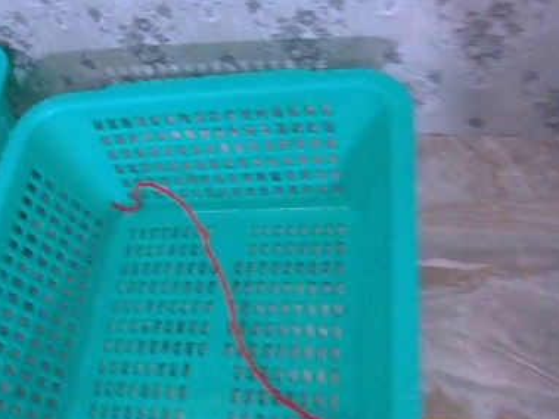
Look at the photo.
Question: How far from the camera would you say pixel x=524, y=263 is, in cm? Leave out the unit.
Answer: 38.0

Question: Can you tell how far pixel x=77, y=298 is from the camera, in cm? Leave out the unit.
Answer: 40.6

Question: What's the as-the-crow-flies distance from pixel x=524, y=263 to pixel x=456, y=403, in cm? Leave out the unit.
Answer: 10.4

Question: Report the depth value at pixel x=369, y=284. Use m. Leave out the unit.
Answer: 0.366

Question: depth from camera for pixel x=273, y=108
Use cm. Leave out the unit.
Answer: 37.0

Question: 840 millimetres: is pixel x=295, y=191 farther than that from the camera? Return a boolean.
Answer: false

